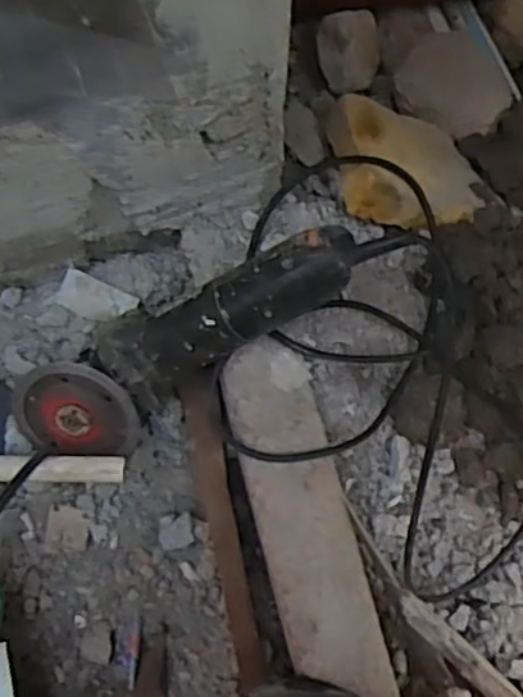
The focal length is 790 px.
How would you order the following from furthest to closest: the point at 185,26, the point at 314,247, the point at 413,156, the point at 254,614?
the point at 413,156 > the point at 254,614 > the point at 314,247 > the point at 185,26

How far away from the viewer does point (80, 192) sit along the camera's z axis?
1.923 ft

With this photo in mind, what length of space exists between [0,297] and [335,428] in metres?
0.305

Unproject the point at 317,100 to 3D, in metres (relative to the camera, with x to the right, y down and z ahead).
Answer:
(0.054, -0.240, 0.764)

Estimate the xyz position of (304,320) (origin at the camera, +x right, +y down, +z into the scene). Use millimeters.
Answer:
(36, -23, 648)

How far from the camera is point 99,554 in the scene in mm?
672

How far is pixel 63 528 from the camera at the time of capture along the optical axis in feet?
2.187

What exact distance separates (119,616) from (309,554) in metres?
0.180

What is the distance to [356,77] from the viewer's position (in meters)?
0.765

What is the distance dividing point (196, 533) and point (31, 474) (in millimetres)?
147

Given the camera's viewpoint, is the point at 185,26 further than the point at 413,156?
No

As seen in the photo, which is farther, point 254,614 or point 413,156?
point 413,156

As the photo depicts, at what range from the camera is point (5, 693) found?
1.823 ft

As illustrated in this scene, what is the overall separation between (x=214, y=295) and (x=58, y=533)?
0.253m

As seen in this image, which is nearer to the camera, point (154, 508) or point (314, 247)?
point (314, 247)

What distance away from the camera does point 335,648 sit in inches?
22.41

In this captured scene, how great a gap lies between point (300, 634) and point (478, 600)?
0.565 feet

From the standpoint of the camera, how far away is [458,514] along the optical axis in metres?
0.685

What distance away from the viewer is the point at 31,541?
26.42 inches

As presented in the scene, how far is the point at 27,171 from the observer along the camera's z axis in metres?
0.543

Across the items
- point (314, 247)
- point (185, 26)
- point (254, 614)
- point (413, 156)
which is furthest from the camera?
point (413, 156)

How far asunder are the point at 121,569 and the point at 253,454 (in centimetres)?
16.7

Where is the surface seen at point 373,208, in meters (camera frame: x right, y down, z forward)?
(0.096, -0.120, 0.672)
